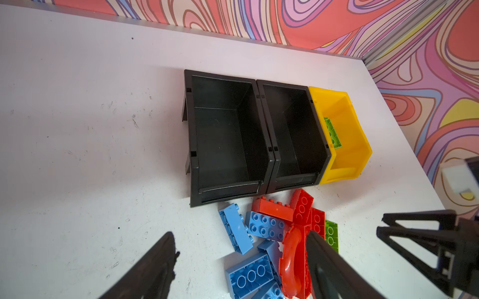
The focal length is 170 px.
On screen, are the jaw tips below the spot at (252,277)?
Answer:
No.
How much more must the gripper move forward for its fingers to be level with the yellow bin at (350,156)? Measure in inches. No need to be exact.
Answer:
The axial distance from the jaws to the yellow bin at (350,156) is 11 inches.
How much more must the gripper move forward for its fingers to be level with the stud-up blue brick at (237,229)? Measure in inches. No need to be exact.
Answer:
The axial distance from the jaws to the stud-up blue brick at (237,229) is 4 inches.
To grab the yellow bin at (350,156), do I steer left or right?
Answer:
Relative to the end effector, the yellow bin at (350,156) falls on the right.
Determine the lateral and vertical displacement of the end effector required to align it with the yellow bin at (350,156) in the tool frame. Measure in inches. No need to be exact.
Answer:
To center the yellow bin at (350,156) on the tool axis, the gripper moves 10 inches right and 4 inches down.
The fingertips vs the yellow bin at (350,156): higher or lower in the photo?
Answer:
The fingertips are lower in the photo.
